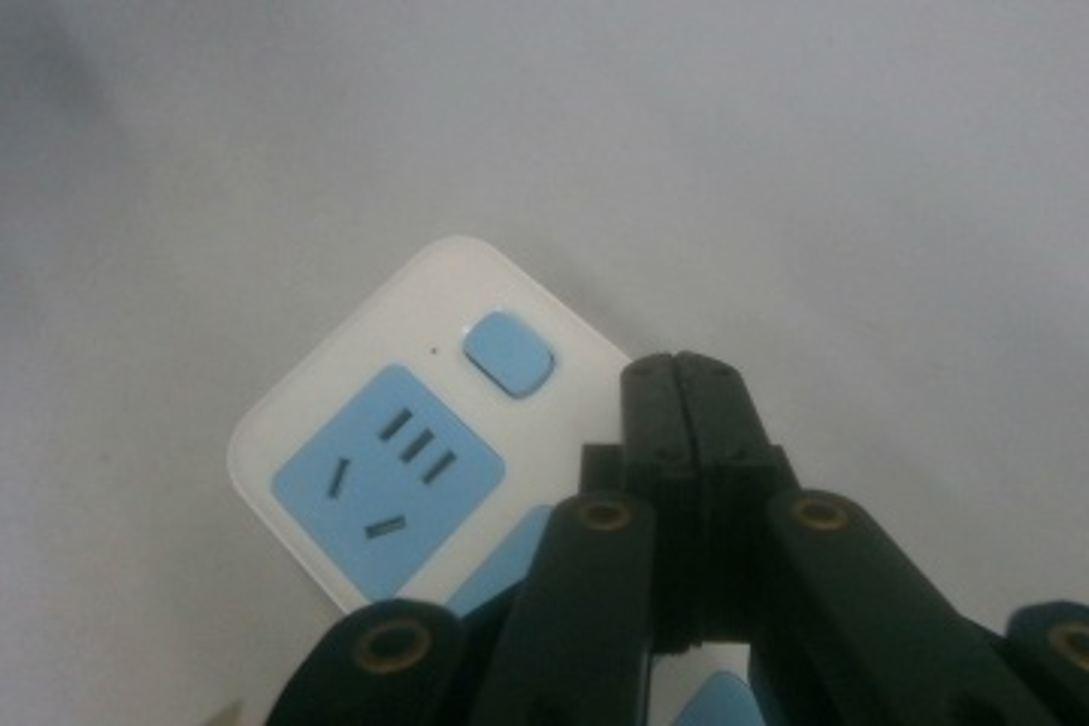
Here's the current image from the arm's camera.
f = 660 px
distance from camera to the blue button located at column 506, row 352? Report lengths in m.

0.130 meters, roughly.

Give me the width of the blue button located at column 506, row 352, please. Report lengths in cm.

Approximately 1.3 centimeters.

